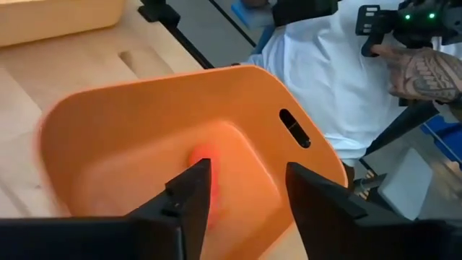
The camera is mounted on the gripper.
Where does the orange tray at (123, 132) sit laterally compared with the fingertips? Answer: Left 95 millimeters
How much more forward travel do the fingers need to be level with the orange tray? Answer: 72 millimeters
